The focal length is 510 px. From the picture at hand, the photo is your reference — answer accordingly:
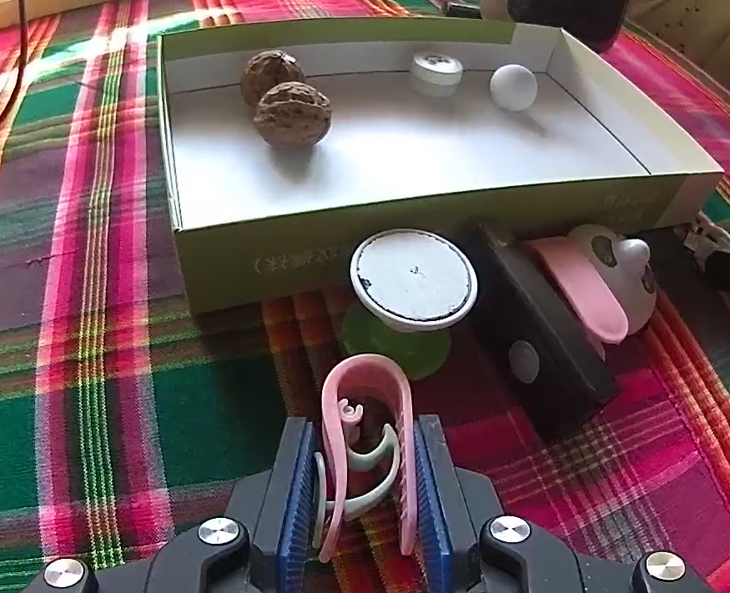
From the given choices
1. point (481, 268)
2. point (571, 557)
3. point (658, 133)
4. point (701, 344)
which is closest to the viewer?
point (571, 557)

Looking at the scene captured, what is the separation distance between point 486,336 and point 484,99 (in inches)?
6.45

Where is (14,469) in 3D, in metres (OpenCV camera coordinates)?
(-0.100, 0.049, 0.116)

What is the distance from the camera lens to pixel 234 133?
216 millimetres

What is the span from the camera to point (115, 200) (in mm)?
184

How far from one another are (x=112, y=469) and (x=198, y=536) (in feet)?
0.204

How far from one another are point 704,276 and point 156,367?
0.229m

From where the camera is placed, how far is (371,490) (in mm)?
112

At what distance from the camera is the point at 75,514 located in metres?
0.112

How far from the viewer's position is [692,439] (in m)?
0.148

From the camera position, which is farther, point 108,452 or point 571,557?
point 108,452

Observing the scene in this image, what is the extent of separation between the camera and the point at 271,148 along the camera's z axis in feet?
0.693

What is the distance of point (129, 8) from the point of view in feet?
1.060

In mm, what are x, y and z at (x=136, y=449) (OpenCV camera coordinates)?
(-62, 42, 127)

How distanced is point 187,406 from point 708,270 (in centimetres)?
21.2

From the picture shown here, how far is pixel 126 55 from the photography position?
0.267m

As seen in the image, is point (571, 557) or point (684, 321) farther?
point (684, 321)

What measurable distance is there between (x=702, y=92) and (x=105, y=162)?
47.3 cm

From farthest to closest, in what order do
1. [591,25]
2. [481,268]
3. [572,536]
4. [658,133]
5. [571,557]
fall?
[591,25] > [658,133] > [481,268] > [572,536] > [571,557]

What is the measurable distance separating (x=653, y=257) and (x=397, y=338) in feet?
0.449

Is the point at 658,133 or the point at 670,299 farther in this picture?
the point at 658,133

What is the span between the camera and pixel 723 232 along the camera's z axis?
0.197 meters

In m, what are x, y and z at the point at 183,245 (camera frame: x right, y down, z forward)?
(-0.048, -0.014, 0.131)
